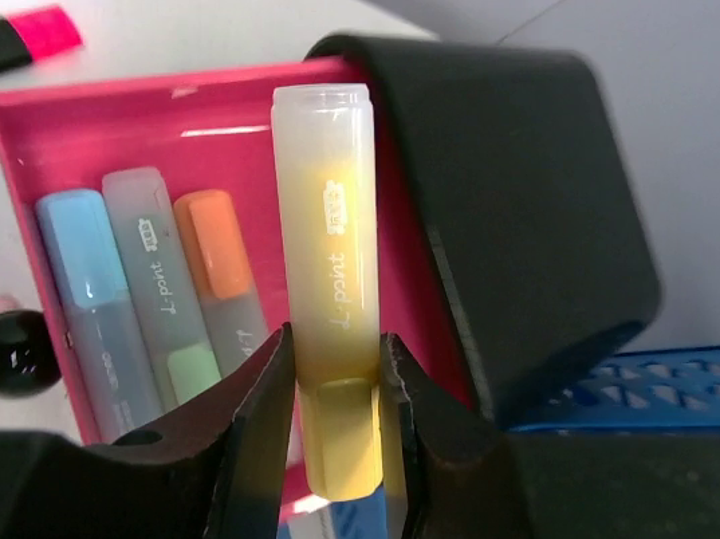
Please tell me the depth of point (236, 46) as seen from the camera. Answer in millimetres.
391 mm

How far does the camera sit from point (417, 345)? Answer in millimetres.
246 mm

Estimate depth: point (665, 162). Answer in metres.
0.455 m

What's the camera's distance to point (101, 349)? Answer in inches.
7.3 in

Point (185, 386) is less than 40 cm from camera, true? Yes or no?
yes

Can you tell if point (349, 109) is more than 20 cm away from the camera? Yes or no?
no

